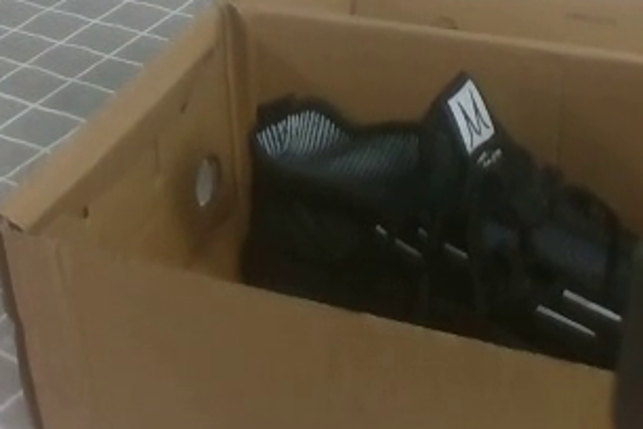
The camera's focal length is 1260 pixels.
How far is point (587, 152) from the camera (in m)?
0.608
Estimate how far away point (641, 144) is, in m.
0.591
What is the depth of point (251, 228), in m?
0.650
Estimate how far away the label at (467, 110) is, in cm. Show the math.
Physical size ≈ 2.7 cm
Edge pixels: (458, 91), (484, 144)
Size in the image = √((484 - 458)² + (144 - 91)²) = 59 px
Depth = focal length · physical size / size in the image = 1260 · 2.7 / 59 = 57.7 cm
